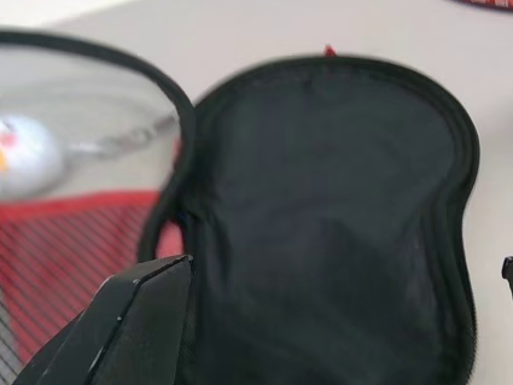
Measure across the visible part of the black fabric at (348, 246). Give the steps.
Physical size ≈ 12.2 cm
Edges: (186, 245), (462, 248)
Size in the image = √((462 - 186)² + (248 - 245)²) = 276 px
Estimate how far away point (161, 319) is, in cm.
8.3
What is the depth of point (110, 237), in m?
0.213
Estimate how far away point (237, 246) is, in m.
0.217
